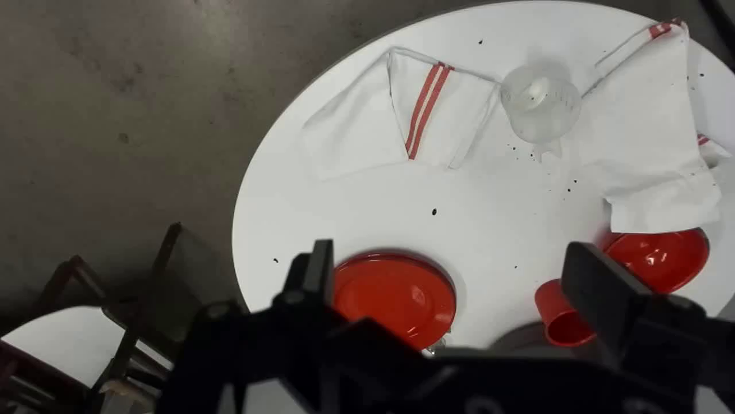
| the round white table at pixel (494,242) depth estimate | 71.4 cm |
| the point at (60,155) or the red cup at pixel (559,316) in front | the red cup at pixel (559,316) |
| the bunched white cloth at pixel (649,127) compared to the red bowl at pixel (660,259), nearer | the bunched white cloth |
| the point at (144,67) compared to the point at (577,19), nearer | the point at (577,19) |
